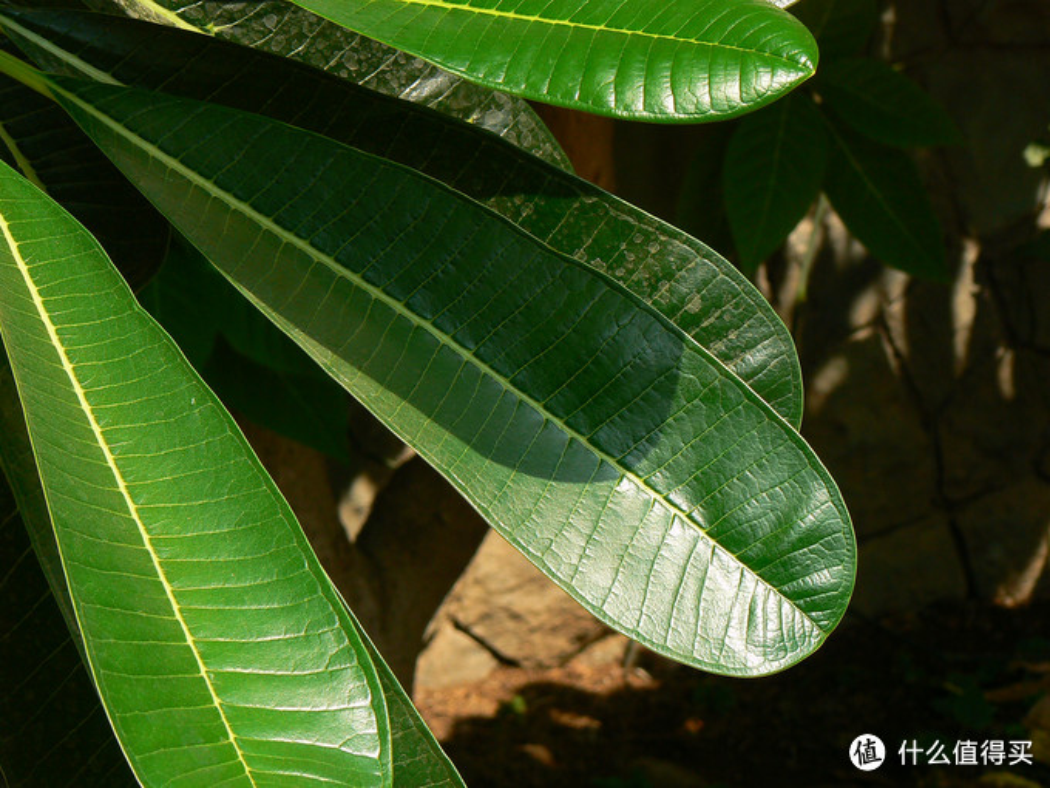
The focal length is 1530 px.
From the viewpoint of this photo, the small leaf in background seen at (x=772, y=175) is 68.9 cm away.
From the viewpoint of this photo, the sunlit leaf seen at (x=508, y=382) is 36.5 cm away.
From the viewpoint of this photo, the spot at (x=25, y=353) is 33.2 cm away.
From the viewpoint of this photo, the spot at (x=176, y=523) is 33.3 cm away.
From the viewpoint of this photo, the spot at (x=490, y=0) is 35.0 cm away.
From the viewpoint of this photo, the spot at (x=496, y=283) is 36.7 cm away.
